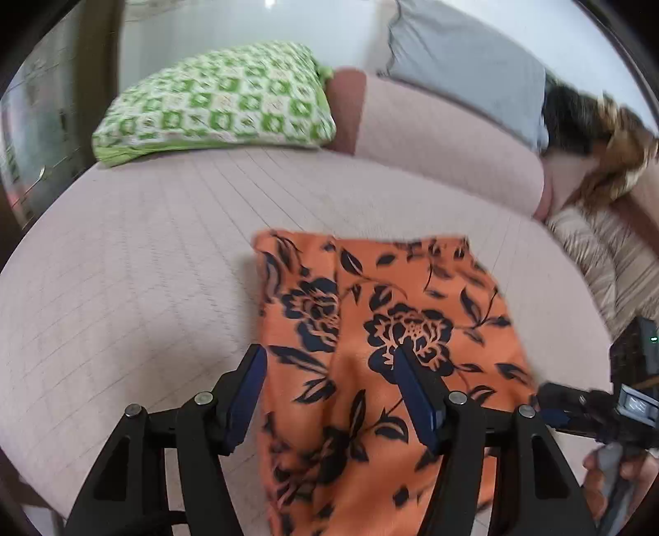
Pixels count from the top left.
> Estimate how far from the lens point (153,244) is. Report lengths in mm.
approx. 251 mm
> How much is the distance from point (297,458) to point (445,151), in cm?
approx. 70.3 cm
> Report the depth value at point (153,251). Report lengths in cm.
approx. 24.5 cm
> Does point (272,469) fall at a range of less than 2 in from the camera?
no
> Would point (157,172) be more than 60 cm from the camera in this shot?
no
